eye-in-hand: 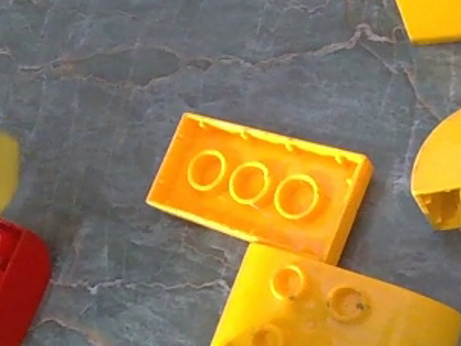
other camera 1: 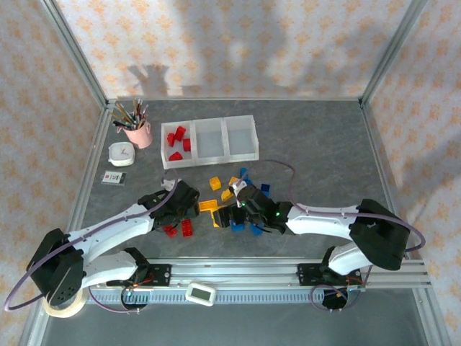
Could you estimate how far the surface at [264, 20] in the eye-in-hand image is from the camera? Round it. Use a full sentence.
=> Along the camera's viewing axis, the surface at [264, 20] in the eye-in-hand image is 0.21 m out.
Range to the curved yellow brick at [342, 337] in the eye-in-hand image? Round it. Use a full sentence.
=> Seen from the camera, the curved yellow brick at [342, 337] in the eye-in-hand image lies at a depth of 0.14 m.
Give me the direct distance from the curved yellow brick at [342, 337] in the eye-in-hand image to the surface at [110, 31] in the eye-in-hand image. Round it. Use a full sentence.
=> Going straight from the curved yellow brick at [342, 337] in the eye-in-hand image to the surface at [110, 31] in the eye-in-hand image covers 0.16 m.
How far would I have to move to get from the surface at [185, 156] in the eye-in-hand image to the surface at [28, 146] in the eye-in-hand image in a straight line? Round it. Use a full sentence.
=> The distance of the surface at [185, 156] in the eye-in-hand image from the surface at [28, 146] in the eye-in-hand image is about 0.09 m.
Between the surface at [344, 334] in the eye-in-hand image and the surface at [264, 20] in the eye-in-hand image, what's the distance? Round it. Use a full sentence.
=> Measured in 3D, the distance from the surface at [344, 334] in the eye-in-hand image to the surface at [264, 20] in the eye-in-hand image is 0.12 m.
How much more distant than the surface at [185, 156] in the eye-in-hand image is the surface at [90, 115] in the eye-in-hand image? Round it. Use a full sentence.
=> The surface at [90, 115] in the eye-in-hand image sits deeper in the scene than the surface at [185, 156] in the eye-in-hand image, by 0.04 m.
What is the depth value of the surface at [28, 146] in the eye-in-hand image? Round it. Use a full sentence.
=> The distance from the camera to the surface at [28, 146] in the eye-in-hand image comes out to 0.24 m.
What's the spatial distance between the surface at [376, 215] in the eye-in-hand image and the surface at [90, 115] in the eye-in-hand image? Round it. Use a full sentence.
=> The distance from the surface at [376, 215] in the eye-in-hand image to the surface at [90, 115] in the eye-in-hand image is 0.12 m.
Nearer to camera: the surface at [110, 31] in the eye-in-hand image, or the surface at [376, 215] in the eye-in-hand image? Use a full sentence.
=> Between the surface at [110, 31] in the eye-in-hand image and the surface at [376, 215] in the eye-in-hand image, the one more in the foreground is the surface at [376, 215] in the eye-in-hand image.
